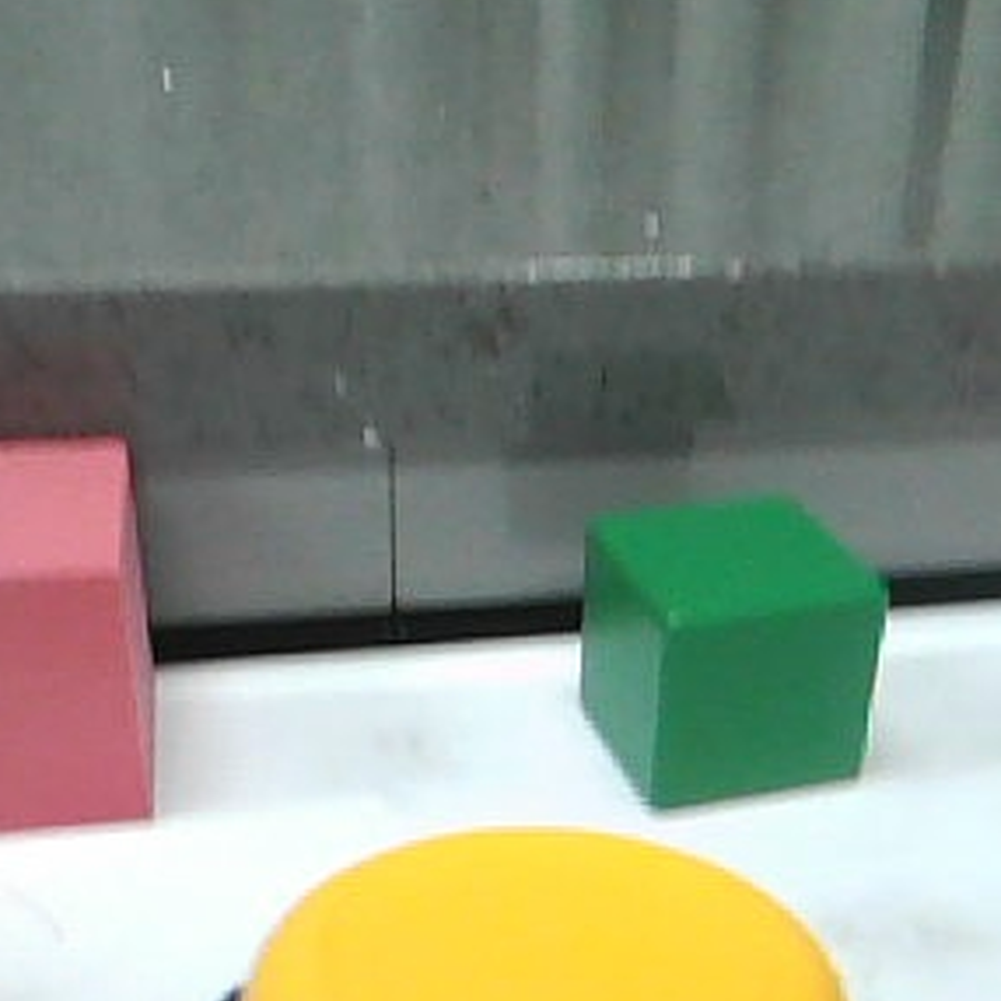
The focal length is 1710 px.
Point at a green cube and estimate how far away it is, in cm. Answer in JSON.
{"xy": [736, 617], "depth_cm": 33.4}
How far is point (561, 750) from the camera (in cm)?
37.6
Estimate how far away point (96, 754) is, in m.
0.335
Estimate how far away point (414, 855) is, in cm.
12.0
